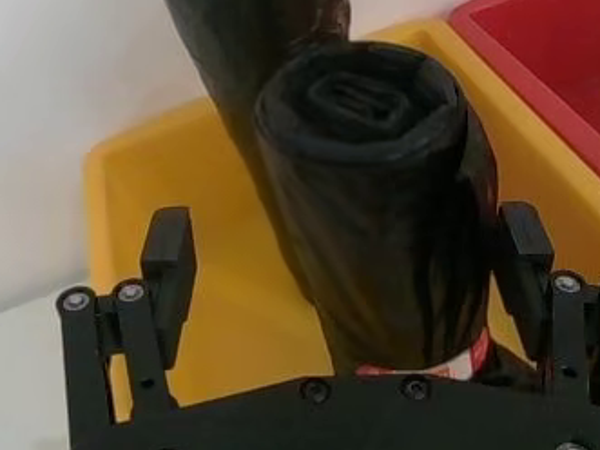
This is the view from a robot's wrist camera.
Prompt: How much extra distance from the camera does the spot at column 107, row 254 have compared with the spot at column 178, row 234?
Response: 13.1 cm

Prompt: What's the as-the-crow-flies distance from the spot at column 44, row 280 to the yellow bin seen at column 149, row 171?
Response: 9.5 cm

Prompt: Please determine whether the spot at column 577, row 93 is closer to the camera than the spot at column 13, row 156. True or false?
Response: false

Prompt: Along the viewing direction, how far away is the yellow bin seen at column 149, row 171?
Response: 36.9 cm

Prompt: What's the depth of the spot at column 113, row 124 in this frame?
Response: 36.0 cm

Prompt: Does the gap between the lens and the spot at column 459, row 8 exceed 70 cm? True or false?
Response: false

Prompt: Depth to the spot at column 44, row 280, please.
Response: 40.8 cm

